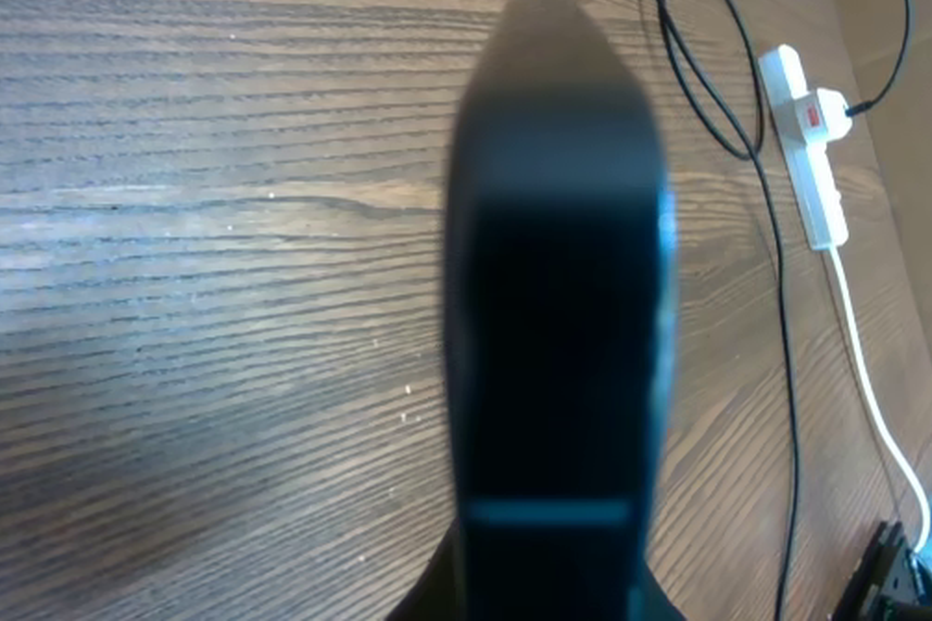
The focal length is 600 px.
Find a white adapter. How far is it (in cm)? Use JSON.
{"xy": [814, 123], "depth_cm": 57.2}
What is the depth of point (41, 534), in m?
0.15
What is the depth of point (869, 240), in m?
0.76
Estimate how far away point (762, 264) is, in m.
0.51
